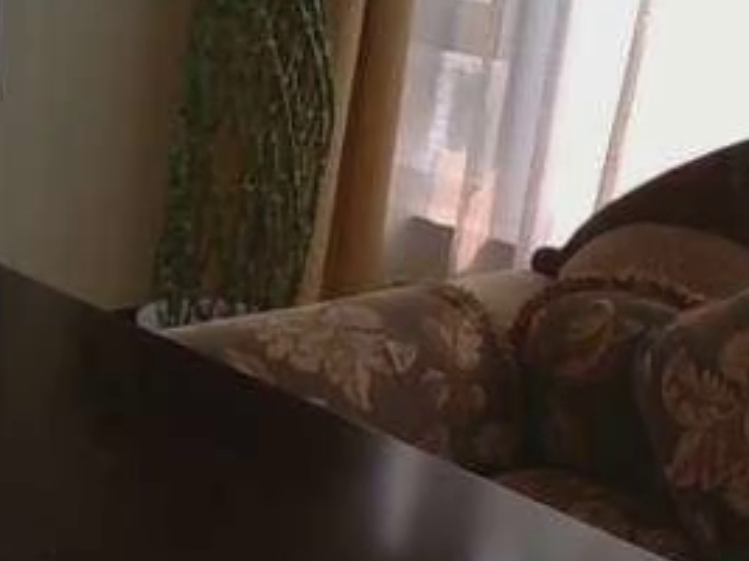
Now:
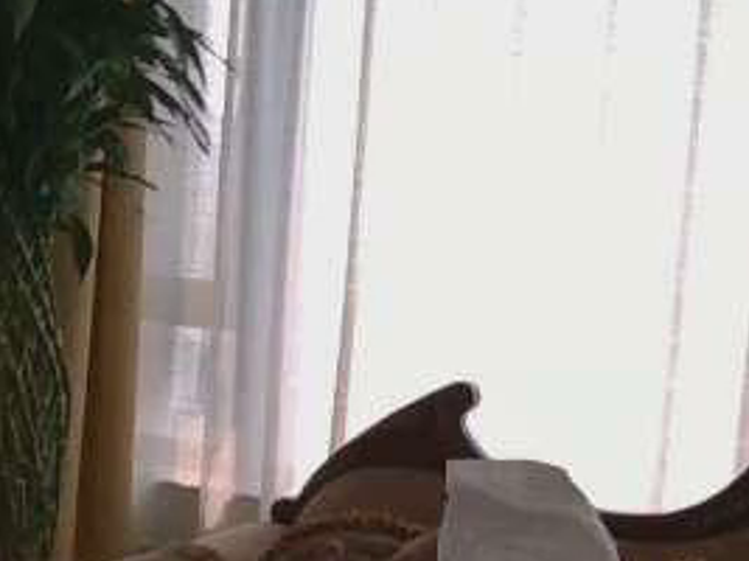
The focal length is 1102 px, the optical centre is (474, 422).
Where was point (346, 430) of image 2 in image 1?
[618, 182]
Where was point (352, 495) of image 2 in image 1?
[625, 251]
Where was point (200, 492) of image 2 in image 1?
[454, 232]
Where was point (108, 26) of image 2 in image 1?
out of view
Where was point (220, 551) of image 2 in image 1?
[477, 295]
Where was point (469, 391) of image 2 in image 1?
out of view
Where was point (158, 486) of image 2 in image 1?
[411, 221]
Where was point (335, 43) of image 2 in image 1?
out of view
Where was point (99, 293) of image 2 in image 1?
out of view
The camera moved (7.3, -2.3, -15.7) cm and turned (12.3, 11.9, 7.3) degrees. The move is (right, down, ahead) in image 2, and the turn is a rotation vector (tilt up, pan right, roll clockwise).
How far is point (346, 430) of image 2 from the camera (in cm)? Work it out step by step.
Match in image 1: (618, 182)
Lens distortion: small
With the camera's turn undone = (618, 182) rotated by (-12.3, -11.9, -7.3) degrees = (371, 421)
Disparity in x = 371 - 346 = 25 px
Pixels from centre = 371 - 474 = -103 px
Depth = (focal length · move right - pixels from centre · move ahead) / disparity = (1102 · 7.3 - (-103) · (-15.7)) / 25 = (8044.6 - 1617.1) / 25 = 6427.5 / 25 = 257.1 cm
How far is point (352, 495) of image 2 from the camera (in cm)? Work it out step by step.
Match in image 1: (625, 251)
Lens distortion: small
With the camera's turn undone = (625, 251) rotated by (-12.3, -11.9, -7.3) degrees = (387, 487)
Disparity in x = 387 - 352 = 35 px
Pixels from centre = 387 - 474 = -87 px
Depth = (focal length · move right - pixels from centre · move ahead) / disparity = (1102 · 7.3 - (-87) · (-15.7)) / 35 = (8044.6 - 1365.9) / 35 = 6678.7 / 35 = 190.8 cm
